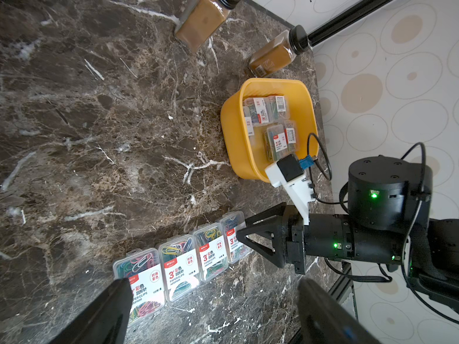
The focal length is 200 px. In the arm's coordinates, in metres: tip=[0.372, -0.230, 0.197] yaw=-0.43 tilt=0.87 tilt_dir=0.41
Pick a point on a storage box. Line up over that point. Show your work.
Storage box: pixel (235, 131)
Going straight down, the gripper lands at: (117, 238)
Offset right in the image ≈ 0.157 m
Offset up in the image ≈ 0.149 m
Image right, in the arm's axes = (cos(yaw), sin(yaw)) = (cos(-0.43), sin(-0.43)) = (0.909, -0.417)
Image up, in the arm's axes = (-sin(yaw), cos(yaw)) = (0.417, 0.909)
Move = offset right × image right + offset up × image up = 0.157 × (0.909, -0.417) + 0.149 × (0.417, 0.909) = (0.205, 0.070) m
New position = tip + move = (0.372, -0.230) + (0.205, 0.070) = (0.577, -0.160) m
Distance to move = √(0.205² + 0.070²) = 0.217 m
Lined up before the move (within 0.02 m)? 0.217 ≥ 0.02, so no
